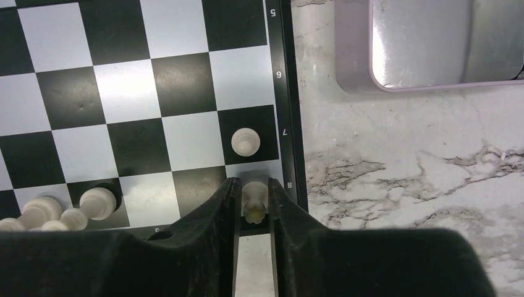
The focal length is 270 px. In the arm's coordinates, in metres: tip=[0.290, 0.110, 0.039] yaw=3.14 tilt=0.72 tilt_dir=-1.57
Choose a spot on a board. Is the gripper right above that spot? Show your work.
Board: at (137, 78)
Going straight down, the gripper lands at: (254, 182)
Offset right in the image ≈ -0.063 m
Offset up in the image ≈ 0.058 m
Image right, in the arm's axes = (cos(yaw), sin(yaw)) = (cos(3.14), sin(3.14)) = (-1.000, 0.002)
Image up, in the arm's axes = (-sin(yaw), cos(yaw)) = (-0.002, -1.000)
Move = offset right · image right + offset up · image up = -0.063 · (-1.000, 0.002) + 0.058 · (-0.002, -1.000) = (0.063, -0.058) m
Goal = tip + move = (0.290, 0.110) + (0.063, -0.058) = (0.353, 0.052) m
Length of the move = √(0.063² + (-0.058)²) = 0.086 m
Lined up (within 0.02 m)? 0.086 ≥ 0.02, so no
